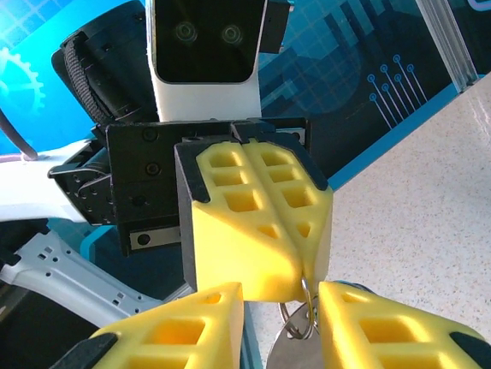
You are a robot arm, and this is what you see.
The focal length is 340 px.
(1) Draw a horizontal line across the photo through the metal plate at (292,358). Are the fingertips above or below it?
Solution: Above.
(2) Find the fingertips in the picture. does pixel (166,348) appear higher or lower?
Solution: Lower.
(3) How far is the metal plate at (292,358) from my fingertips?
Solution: 2.5 centimetres.
